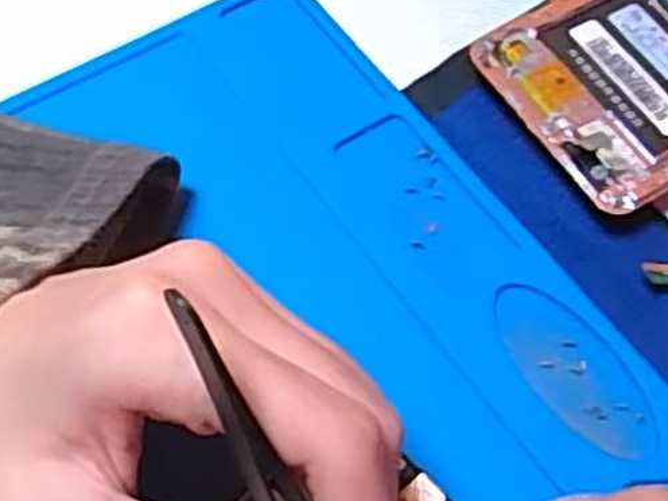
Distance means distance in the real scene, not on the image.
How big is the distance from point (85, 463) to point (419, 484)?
0.086 meters

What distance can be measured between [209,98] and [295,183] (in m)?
0.040

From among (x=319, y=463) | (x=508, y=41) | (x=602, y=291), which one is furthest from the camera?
(x=508, y=41)

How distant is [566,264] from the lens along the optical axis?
10.78 inches

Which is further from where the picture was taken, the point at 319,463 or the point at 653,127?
the point at 653,127

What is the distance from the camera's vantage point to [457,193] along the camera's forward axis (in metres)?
0.285

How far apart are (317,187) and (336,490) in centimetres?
13.2

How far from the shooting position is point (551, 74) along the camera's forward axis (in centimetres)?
28.9

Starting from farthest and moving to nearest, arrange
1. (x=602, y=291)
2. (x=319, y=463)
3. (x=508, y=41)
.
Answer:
(x=508, y=41) → (x=602, y=291) → (x=319, y=463)

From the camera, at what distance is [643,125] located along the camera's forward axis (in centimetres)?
28.3

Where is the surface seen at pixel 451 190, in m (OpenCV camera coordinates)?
(0.035, -0.018, 0.286)

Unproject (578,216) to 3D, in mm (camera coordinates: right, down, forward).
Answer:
(71, -10, 280)

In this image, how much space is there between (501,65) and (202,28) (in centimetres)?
9.6

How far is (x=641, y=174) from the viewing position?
0.274 m

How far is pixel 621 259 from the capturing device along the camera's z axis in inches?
10.75

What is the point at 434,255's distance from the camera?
0.901 feet

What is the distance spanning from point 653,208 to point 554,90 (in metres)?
0.045

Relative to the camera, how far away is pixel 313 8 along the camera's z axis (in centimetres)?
31.8

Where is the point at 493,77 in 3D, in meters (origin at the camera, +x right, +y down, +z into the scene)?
(0.049, -0.053, 0.294)

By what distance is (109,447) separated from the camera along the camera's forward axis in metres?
0.178

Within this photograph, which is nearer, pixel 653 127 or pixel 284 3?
pixel 653 127

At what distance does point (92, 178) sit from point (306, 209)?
63 mm

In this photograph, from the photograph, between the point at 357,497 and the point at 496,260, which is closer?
the point at 357,497
